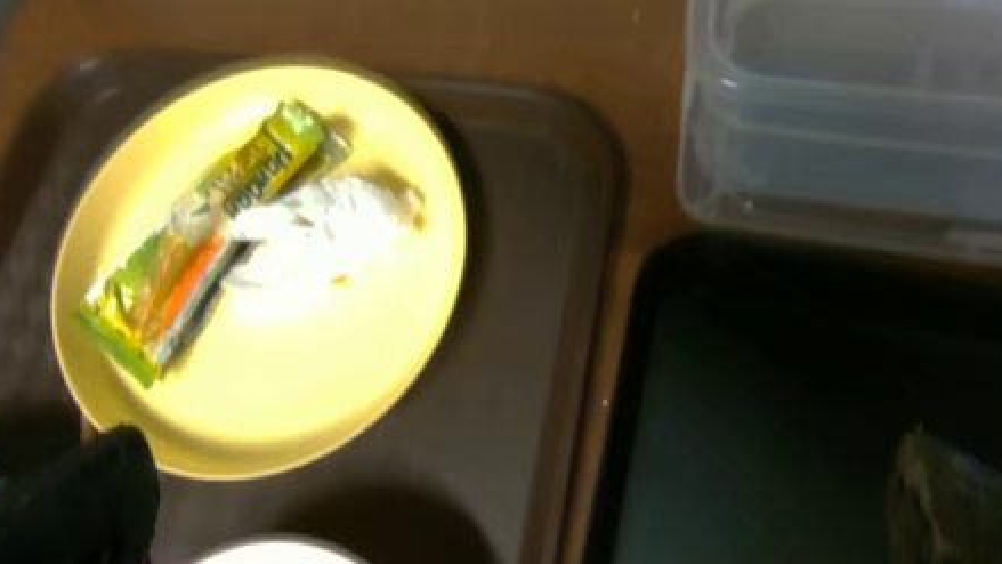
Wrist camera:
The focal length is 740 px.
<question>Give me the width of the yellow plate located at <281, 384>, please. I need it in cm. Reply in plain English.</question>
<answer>Edge to edge, the yellow plate located at <281, 384> spans 19 cm.</answer>
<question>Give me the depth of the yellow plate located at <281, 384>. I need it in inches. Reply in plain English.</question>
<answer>From the lens, the yellow plate located at <281, 384> is about 12 in away.</answer>
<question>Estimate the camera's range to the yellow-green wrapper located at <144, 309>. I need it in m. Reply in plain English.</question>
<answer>The yellow-green wrapper located at <144, 309> appears at a camera distance of 0.31 m.</answer>
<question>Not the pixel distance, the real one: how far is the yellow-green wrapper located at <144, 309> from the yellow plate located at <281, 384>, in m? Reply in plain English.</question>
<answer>Between the yellow-green wrapper located at <144, 309> and the yellow plate located at <281, 384>, the distance is 0.07 m.</answer>
